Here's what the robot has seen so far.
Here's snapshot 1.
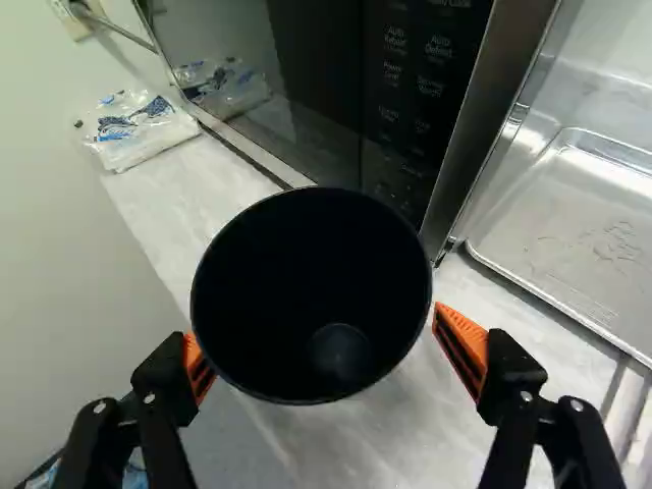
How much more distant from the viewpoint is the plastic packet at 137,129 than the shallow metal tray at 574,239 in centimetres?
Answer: 13.5 centimeters
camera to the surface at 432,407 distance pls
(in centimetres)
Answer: 19.3 centimeters
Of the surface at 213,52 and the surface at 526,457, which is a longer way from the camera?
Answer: the surface at 213,52
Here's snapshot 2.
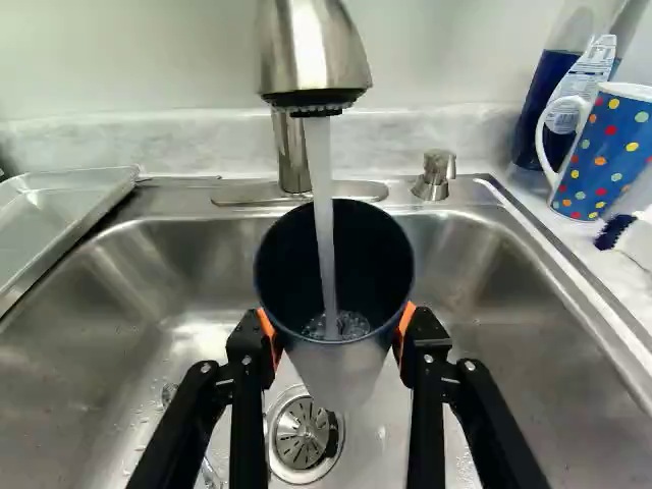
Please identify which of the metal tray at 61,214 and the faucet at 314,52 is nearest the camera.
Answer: the faucet
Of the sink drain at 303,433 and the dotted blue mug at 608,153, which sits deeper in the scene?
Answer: the sink drain
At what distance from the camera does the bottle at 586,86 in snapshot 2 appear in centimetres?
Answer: 25.5 centimeters
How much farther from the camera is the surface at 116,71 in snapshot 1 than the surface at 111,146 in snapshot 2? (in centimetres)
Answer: 7.3 centimeters
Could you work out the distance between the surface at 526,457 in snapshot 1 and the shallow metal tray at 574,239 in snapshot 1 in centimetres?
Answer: 29.3 centimeters
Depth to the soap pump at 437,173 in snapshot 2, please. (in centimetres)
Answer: 31.6 centimeters
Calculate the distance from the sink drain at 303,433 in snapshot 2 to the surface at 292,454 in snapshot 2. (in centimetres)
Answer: 2.5 centimeters
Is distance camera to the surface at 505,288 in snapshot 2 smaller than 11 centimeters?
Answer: no
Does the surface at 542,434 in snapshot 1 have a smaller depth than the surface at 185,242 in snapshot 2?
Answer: yes
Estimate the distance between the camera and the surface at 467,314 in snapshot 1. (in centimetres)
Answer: 22.9 centimeters
